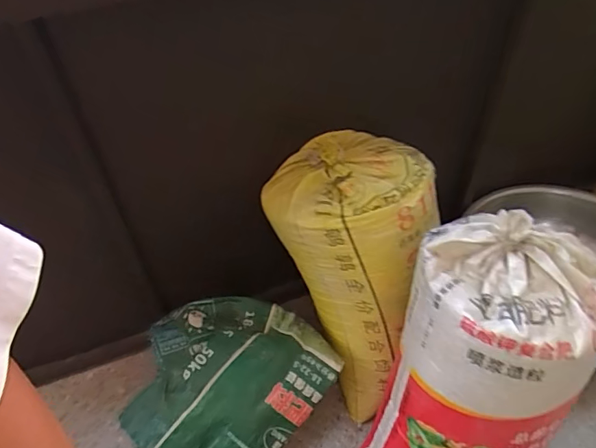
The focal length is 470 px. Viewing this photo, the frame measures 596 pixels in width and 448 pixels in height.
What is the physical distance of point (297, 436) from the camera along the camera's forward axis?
1264 millimetres

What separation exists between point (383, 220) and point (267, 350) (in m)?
0.436

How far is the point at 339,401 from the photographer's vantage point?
1312 mm

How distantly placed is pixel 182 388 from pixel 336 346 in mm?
408

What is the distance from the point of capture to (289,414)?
1117 millimetres

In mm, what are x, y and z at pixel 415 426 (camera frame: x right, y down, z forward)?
(257, 443, 999)

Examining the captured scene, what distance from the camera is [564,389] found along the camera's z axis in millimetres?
831

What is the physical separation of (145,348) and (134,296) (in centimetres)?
20.9

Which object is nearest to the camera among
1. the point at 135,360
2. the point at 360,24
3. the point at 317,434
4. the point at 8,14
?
the point at 8,14

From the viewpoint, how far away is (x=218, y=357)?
113.2 centimetres

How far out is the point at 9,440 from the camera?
0.901ft

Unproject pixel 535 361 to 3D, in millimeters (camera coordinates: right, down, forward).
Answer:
(406, 237, 789)

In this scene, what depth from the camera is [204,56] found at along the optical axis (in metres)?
1.104

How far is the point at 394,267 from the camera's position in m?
1.089

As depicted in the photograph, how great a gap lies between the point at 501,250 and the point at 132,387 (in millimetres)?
1077

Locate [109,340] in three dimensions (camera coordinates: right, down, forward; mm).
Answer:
(-566, 353, 1388)

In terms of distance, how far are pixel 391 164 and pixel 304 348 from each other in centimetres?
50.8

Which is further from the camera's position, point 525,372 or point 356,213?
point 356,213

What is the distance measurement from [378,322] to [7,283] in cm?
94.4

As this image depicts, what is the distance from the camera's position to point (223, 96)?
1233mm

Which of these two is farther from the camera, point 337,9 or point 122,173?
point 122,173

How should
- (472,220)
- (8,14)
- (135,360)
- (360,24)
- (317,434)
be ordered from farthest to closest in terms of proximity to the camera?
(135,360) > (317,434) > (360,24) > (472,220) > (8,14)

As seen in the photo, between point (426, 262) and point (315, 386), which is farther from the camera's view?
point (315, 386)
